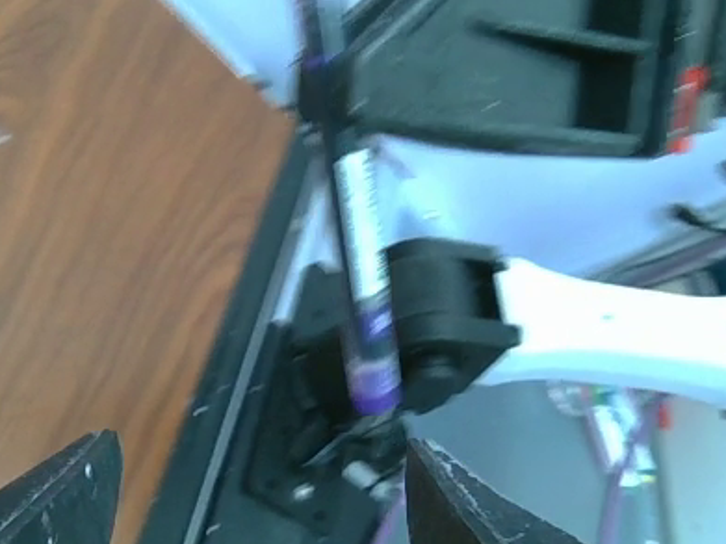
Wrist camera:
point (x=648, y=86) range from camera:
0.177 m
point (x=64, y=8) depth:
0.477 m
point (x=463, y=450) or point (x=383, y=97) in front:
point (x=383, y=97)
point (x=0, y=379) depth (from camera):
0.331 m
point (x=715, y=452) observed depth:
2.385 m
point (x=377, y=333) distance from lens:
0.158 m
